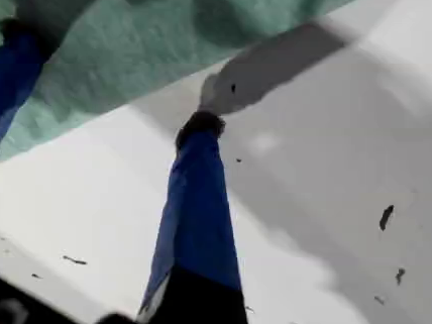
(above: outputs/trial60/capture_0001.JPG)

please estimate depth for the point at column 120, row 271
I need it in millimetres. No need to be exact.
222 millimeters
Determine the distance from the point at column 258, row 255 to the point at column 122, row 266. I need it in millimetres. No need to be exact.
64 millimeters
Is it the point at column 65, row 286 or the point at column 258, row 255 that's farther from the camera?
The point at column 65, row 286
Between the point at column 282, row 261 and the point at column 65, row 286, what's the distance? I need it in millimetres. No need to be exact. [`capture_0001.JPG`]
114 millimeters
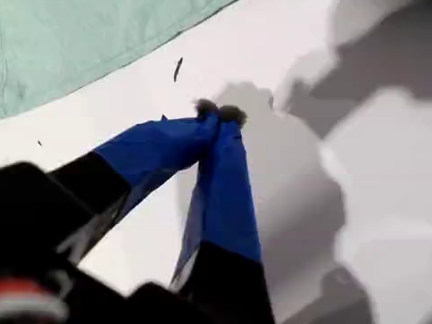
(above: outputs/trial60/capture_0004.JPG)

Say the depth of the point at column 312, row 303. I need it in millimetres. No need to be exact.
203 millimeters
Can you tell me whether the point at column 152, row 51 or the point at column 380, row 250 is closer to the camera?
The point at column 380, row 250
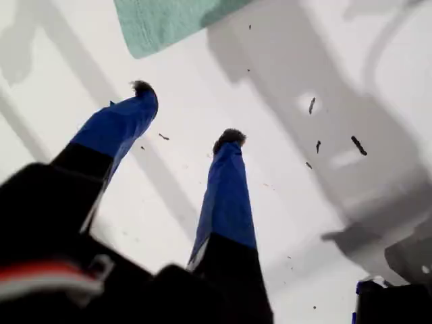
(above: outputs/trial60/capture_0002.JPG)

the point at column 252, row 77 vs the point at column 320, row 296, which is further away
The point at column 320, row 296
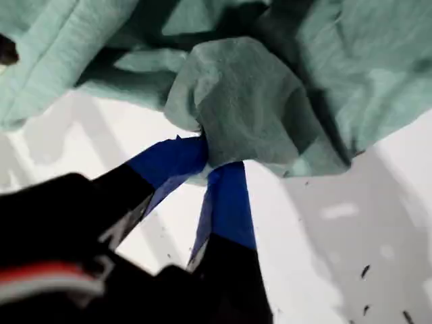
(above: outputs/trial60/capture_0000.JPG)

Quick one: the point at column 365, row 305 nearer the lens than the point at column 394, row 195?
Nope
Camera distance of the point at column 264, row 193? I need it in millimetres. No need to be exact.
228 millimeters
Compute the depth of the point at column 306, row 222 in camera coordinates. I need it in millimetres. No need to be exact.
222 millimeters
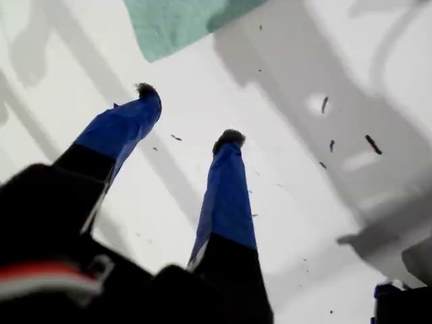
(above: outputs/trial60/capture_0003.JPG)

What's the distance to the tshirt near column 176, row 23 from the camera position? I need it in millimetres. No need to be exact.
235 millimeters
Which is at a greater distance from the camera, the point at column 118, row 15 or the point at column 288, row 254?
The point at column 288, row 254
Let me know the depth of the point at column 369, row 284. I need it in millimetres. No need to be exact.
272 millimeters
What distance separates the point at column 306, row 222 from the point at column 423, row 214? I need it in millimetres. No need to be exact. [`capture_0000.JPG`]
67 millimeters
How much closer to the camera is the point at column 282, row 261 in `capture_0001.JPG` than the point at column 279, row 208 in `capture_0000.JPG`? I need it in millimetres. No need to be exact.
35 millimeters
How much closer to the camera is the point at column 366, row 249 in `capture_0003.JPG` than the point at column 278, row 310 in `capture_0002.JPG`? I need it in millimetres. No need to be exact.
76 millimeters
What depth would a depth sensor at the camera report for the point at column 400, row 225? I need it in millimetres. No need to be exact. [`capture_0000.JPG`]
195 millimeters
